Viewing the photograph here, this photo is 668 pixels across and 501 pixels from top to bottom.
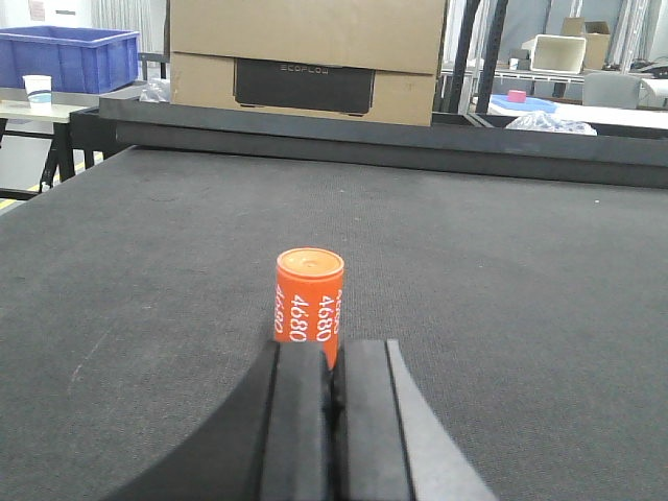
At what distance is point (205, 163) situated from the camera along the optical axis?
0.888m

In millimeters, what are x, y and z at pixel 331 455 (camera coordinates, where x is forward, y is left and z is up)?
(77, -2, -33)

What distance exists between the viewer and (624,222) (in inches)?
28.29

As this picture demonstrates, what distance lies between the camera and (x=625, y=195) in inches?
32.89

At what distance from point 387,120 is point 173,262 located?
0.522 metres

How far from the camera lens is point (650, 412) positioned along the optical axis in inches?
13.81

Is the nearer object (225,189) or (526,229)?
(526,229)

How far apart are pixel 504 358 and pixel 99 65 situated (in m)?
1.358

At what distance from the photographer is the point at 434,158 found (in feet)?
2.970

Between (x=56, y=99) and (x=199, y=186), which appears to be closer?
(x=199, y=186)

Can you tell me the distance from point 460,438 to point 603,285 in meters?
0.303

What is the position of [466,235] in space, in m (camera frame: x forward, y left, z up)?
(0.645, -0.180, -0.009)

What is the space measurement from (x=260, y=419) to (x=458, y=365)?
1.092ft

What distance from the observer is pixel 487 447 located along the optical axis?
1.024 ft

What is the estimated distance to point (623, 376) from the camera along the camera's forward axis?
1.273 ft

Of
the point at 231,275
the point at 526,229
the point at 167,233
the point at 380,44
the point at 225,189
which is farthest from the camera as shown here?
the point at 380,44

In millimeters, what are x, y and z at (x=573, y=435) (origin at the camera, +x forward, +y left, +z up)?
(325, -156, -128)

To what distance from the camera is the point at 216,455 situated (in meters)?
0.074

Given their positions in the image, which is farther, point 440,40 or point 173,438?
point 440,40

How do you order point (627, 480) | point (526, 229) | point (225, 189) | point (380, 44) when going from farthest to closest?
point (380, 44) → point (225, 189) → point (526, 229) → point (627, 480)

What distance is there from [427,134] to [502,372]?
57.4 centimetres

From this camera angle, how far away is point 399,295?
0.487 metres

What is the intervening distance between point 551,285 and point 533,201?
0.291 metres
